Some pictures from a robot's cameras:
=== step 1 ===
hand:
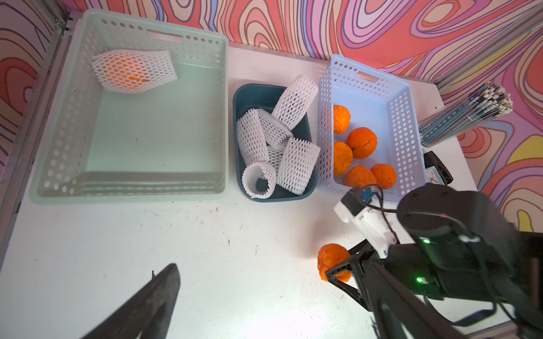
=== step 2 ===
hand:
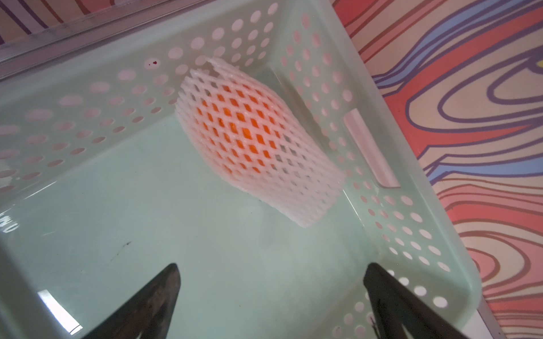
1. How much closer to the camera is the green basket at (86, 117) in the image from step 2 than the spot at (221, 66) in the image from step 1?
13.9 inches.
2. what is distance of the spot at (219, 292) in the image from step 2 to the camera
6.7 inches.
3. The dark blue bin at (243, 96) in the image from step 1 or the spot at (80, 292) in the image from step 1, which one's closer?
The spot at (80, 292) in the image from step 1.
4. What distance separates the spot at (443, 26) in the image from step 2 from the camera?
6.6 inches.
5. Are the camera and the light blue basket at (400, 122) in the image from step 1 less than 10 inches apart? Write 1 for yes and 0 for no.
0
